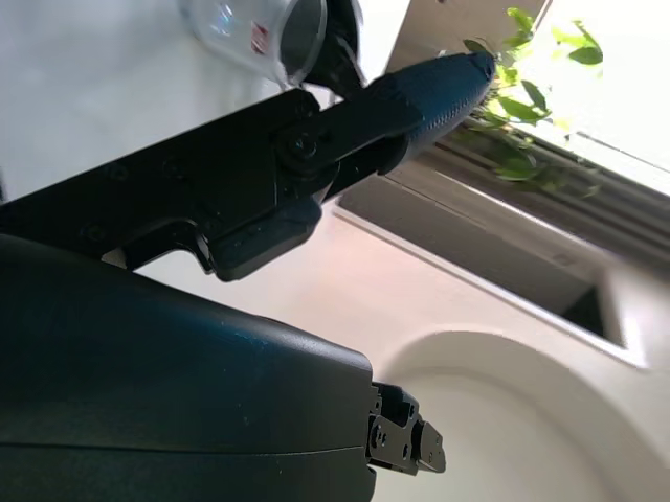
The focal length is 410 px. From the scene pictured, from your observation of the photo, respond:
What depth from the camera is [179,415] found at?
5.8 centimetres

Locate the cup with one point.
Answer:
[262,31]

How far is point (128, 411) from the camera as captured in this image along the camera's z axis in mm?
53

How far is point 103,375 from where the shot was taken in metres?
0.051

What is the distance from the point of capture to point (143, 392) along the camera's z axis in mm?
55
